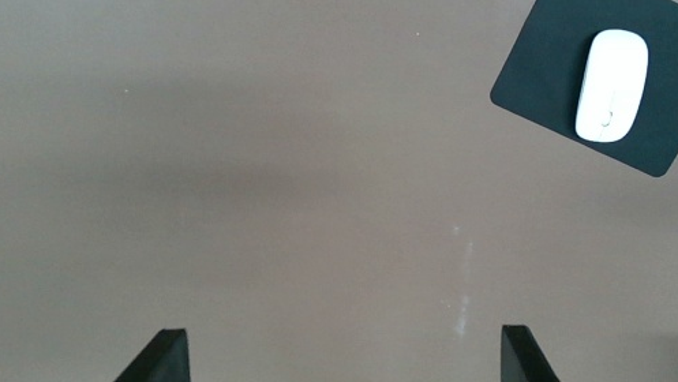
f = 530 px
Right now, the mouse is 0.432 metres from the gripper tips.
